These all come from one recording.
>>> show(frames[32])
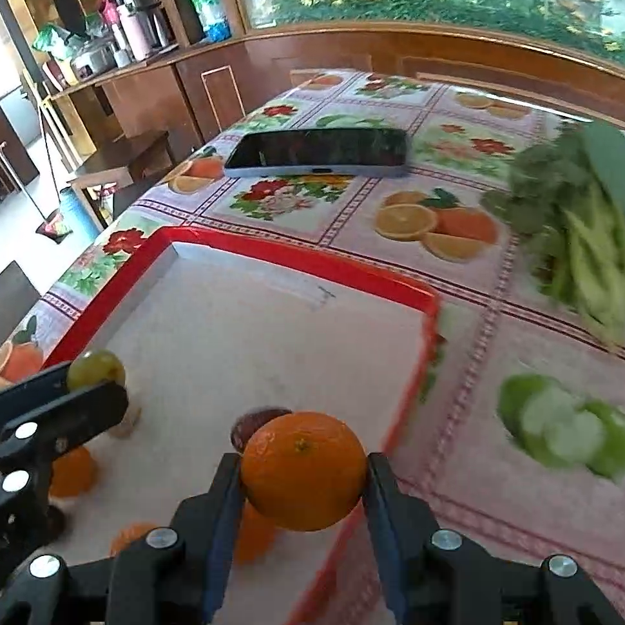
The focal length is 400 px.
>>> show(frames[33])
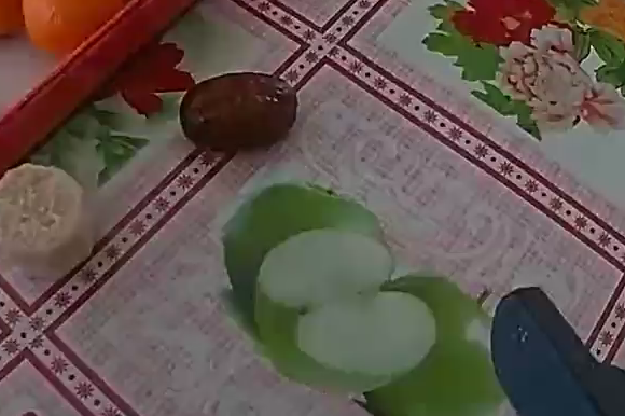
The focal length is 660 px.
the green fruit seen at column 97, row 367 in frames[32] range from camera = 14.3 cm
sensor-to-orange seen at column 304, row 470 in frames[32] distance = 10.1 cm
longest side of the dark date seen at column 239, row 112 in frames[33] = 3.3 cm
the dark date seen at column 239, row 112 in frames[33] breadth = 2.2 cm
